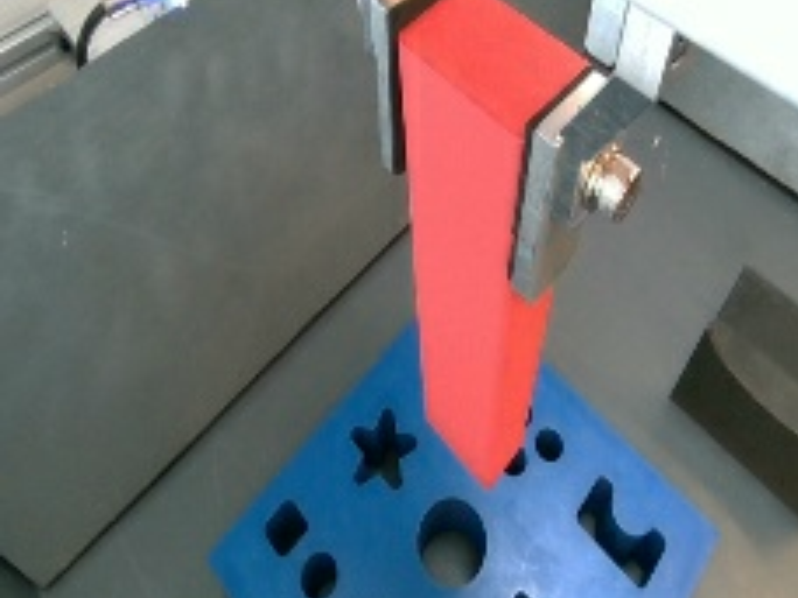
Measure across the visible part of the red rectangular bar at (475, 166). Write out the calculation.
Actual size ≈ 13.7 cm
Edges: (437, 427), (500, 5)
Size in pixels = √((500 - 437)² + (427 - 5)²) = 427 px
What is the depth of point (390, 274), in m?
0.492
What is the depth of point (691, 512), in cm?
34.5
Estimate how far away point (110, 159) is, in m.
0.378
